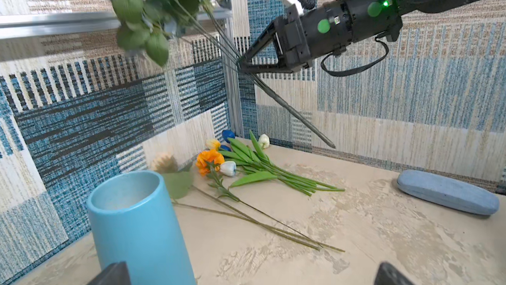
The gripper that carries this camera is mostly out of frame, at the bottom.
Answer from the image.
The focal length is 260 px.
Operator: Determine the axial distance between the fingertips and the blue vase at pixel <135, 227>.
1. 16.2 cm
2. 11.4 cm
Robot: 2
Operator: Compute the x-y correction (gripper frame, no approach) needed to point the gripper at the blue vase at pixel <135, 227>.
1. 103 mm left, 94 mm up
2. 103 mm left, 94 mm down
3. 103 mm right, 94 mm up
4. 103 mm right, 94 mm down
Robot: 2
